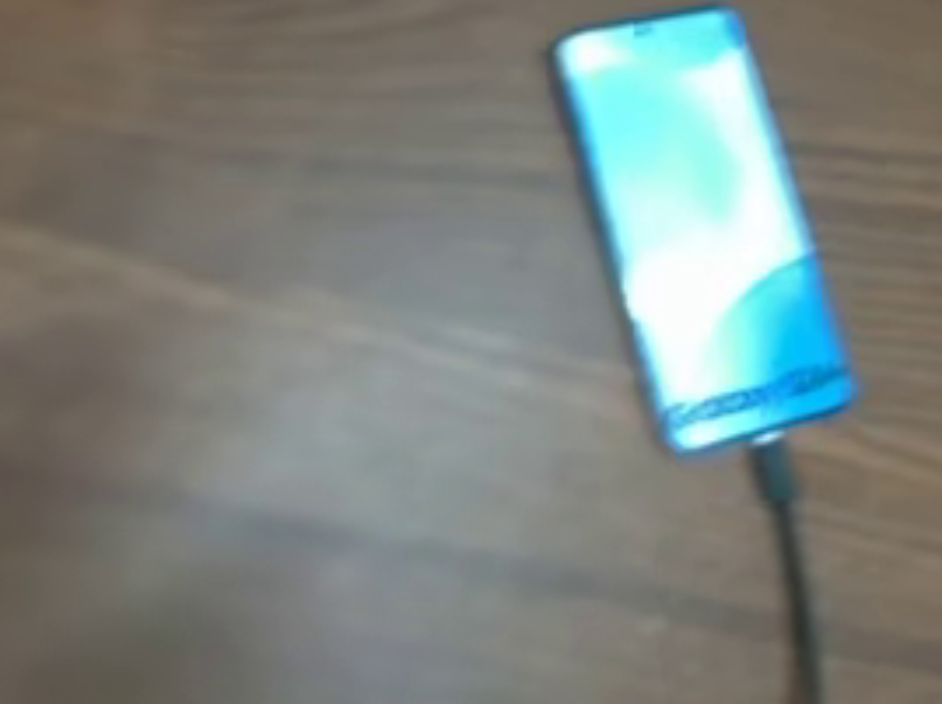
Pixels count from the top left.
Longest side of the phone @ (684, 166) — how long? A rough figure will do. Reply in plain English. The actual length of the phone @ (684, 166) is close to 16 centimeters.
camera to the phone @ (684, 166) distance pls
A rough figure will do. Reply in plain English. The distance from the camera to the phone @ (684, 166) is 42 centimeters.
